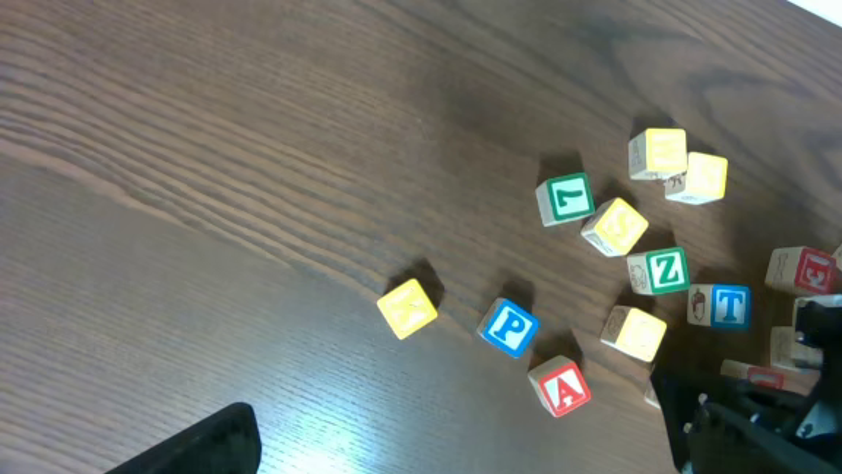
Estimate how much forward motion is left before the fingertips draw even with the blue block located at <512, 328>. 20.0 cm
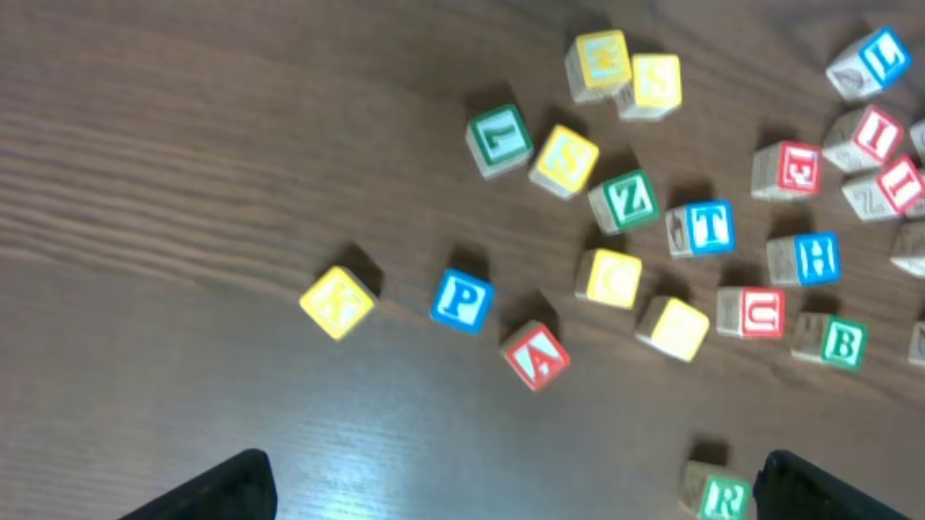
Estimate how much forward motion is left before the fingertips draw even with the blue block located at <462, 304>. 20.5 cm
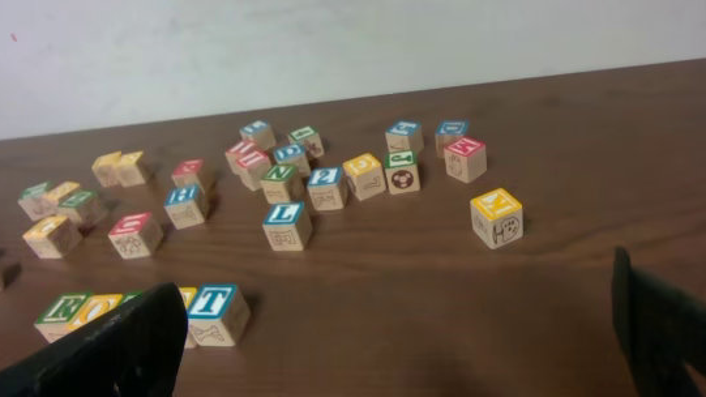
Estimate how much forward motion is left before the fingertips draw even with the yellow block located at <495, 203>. 21.6 cm
